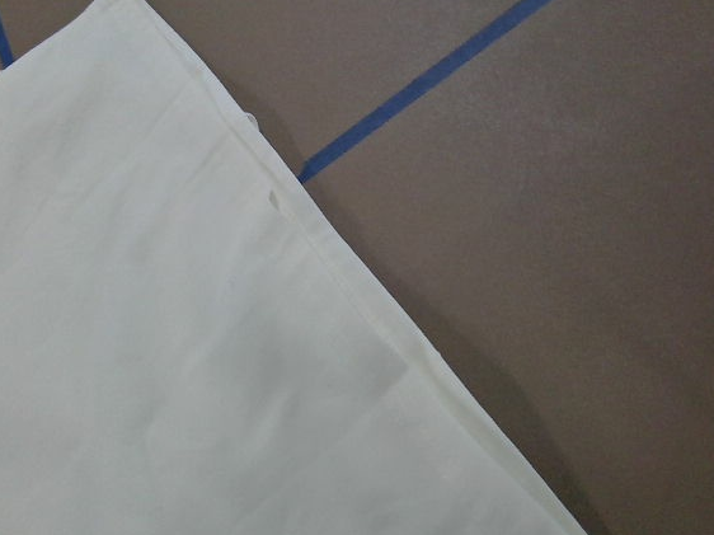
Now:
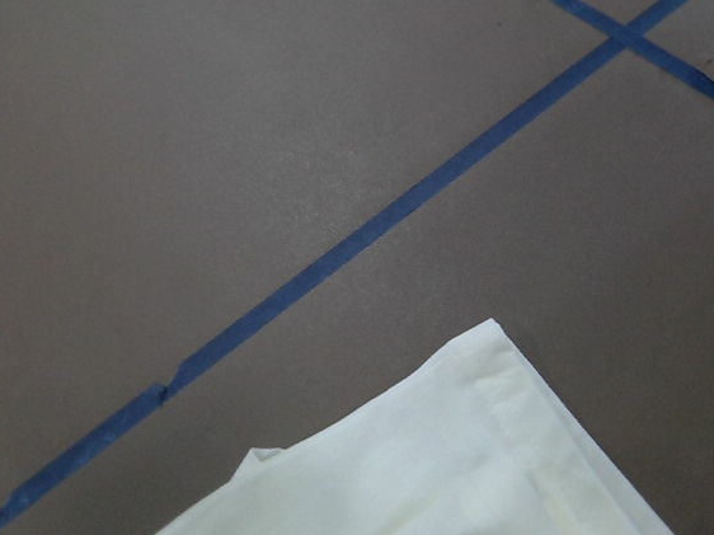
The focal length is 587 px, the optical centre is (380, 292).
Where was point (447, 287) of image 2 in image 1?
[535, 94]
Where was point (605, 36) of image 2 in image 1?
out of view
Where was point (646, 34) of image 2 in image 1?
out of view
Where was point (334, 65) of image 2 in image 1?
out of view
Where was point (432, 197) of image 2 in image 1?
[532, 11]
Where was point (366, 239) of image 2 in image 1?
[466, 52]
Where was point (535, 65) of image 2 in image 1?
out of view
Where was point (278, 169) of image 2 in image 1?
out of view
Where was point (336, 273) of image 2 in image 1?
[436, 83]
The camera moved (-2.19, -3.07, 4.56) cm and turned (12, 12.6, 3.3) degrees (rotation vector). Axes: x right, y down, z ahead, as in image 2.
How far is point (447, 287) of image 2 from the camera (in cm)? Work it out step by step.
In image 1: (535, 94)
Lens distortion: small
Corrected for the turn = (535, 94) rotated by (-12, -12.6, -3.3) degrees = (391, 224)
Disparity in y = 224 - 287 = -63 px
Pixels from centre = 224 - 292 = -68 px
Depth = (focal length · move down - pixels from centre · move ahead) / disparity = (587 · (-3.07) - (-68) · 4.56) / (-63) = (-1802.09 - (-310.08)) / (-63) = -1492.01 / (-63) = 23.7 cm
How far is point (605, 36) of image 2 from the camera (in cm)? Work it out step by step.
In image 1: out of view, so can't triangulate
Depth by eye ≈ 28.5 cm
